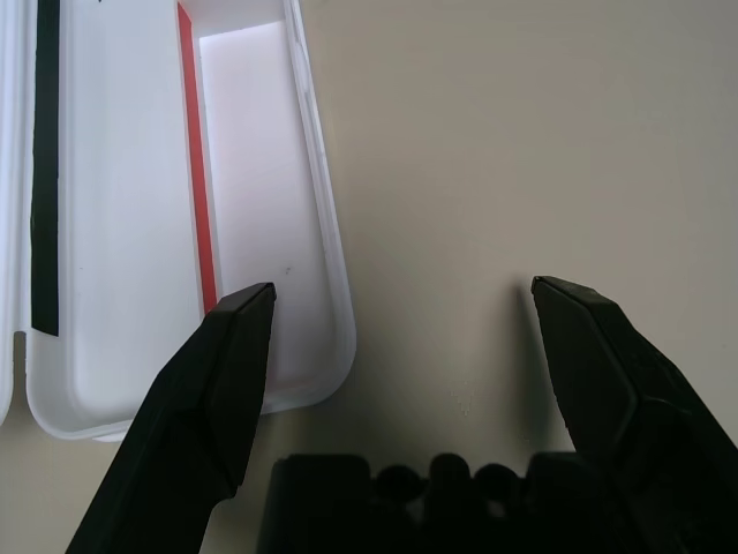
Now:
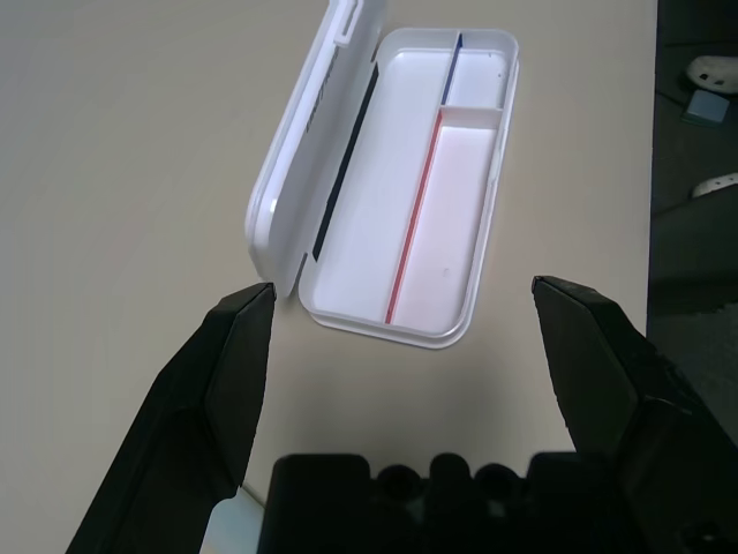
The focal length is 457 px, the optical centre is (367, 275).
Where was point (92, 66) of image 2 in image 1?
out of view
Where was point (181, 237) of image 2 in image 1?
out of view
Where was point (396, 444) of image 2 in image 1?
out of view
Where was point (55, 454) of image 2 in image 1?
out of view
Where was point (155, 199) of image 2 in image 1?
out of view
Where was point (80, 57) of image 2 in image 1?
out of view
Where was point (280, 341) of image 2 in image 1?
hidden
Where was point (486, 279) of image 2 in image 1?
hidden
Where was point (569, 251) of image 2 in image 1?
[691, 314]
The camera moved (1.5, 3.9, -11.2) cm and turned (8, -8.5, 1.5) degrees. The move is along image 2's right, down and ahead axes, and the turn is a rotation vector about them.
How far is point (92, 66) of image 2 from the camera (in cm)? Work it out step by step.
In image 1: out of view, so can't triangulate
Estimated depth ≈ 32.9 cm
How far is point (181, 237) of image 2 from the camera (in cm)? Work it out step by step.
In image 1: out of view, so can't triangulate
Estimated depth ≈ 26.2 cm
